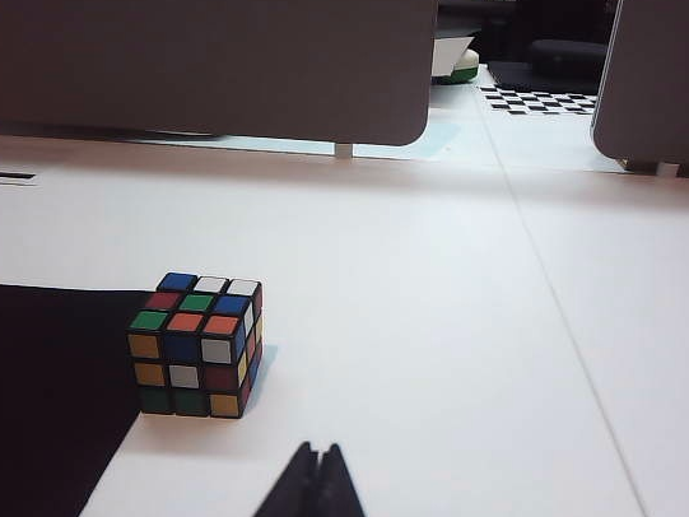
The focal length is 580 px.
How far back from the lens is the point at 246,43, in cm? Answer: 65.7 centimetres.
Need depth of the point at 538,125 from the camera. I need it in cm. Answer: 90.3 centimetres.
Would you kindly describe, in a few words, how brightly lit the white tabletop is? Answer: Brightly lit, almost washed out
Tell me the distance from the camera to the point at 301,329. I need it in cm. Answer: 40.8 centimetres.
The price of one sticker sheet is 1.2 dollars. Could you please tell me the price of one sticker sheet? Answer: 1.2 dollars
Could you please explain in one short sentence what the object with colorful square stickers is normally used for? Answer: It is a puzzle that people twist and turn to make each face a single color.
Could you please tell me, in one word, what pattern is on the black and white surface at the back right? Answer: Checkered
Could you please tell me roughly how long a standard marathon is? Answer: A standard marathon is about 42.2 kilometers long.
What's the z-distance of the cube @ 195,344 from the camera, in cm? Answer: 30.7 centimetres.
